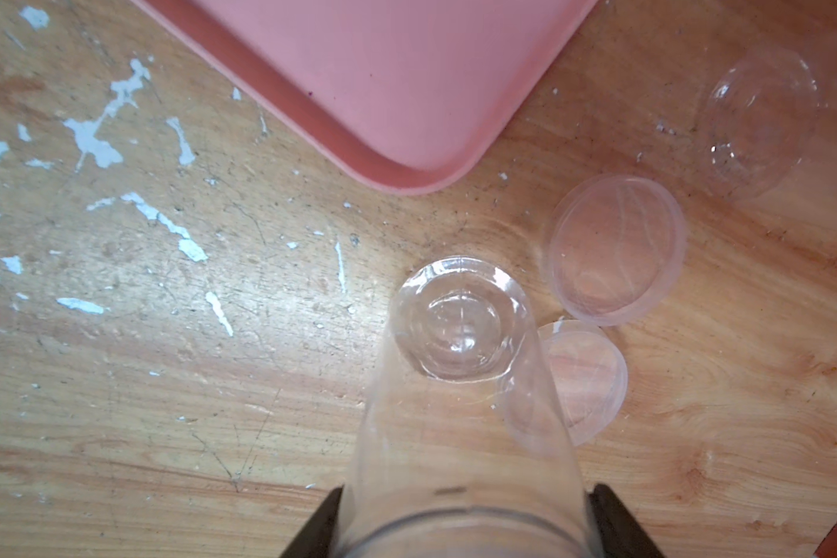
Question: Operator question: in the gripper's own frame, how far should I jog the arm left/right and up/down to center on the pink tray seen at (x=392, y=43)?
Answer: Left by 0.030 m, up by 0.096 m.

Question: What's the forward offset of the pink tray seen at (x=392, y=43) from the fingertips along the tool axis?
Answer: 0.097 m.

